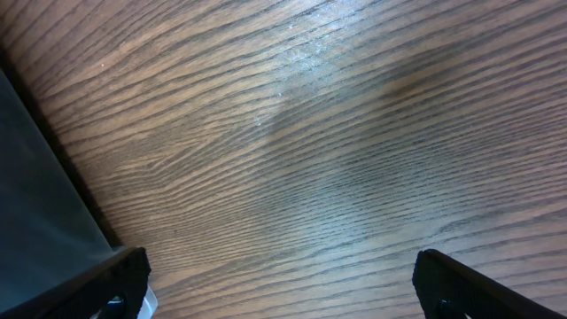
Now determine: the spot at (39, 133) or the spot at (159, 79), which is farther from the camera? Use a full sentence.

Between the spot at (39, 133) and the spot at (159, 79), the more distant from the lens is the spot at (39, 133).

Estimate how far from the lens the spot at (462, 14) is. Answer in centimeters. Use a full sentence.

The range from the camera to the spot at (462, 14) is 12.8 cm.

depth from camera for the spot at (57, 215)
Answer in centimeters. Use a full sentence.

The spot at (57, 215) lies at roughly 20.3 cm from the camera.

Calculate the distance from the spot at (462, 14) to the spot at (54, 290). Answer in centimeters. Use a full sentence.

The distance from the spot at (462, 14) to the spot at (54, 290) is 17.5 cm.

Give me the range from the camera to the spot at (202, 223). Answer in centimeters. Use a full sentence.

The range from the camera to the spot at (202, 223) is 21.1 cm.

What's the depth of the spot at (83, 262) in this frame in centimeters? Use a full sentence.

The spot at (83, 262) lies at roughly 21.2 cm from the camera.

